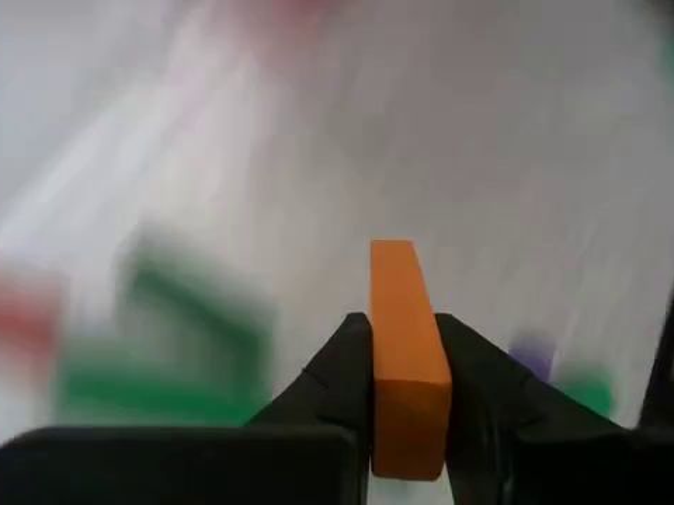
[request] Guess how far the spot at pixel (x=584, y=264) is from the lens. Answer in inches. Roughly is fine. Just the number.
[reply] 14
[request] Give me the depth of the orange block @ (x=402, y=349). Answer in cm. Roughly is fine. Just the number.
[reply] 8
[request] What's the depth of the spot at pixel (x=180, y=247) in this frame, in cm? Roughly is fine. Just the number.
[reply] 23
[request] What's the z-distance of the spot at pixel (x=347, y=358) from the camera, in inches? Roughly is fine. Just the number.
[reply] 3
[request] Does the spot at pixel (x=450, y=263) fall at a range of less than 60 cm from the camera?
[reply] yes
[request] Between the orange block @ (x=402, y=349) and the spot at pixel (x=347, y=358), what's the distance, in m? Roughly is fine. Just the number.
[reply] 0.01
